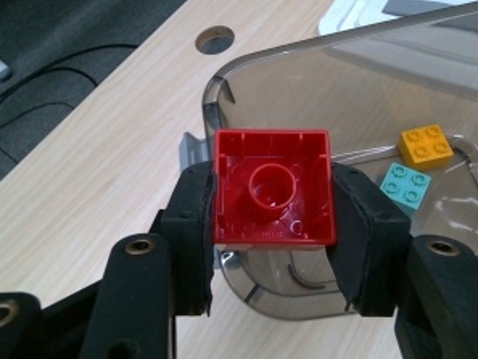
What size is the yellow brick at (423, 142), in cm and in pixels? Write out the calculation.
Physical size ≈ 3.7 cm
Edge pixels: (420, 127), (430, 170)
Size in the image = √((430 − 420)² + (170 − 127)²) = 44 px
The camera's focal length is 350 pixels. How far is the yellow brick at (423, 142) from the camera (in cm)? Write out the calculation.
Distance from the camera = focal length × physical size / size in the image = 350 × 3.7 / 44 = 29.4 cm
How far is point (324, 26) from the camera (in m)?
0.397
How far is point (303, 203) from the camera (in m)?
0.109
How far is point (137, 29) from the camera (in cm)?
142.7
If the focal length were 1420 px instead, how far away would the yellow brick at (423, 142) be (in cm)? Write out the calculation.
Distance from the camera = focal length × physical size / size in the image = 1420 × 3.7 / 44 = 119.4 cm
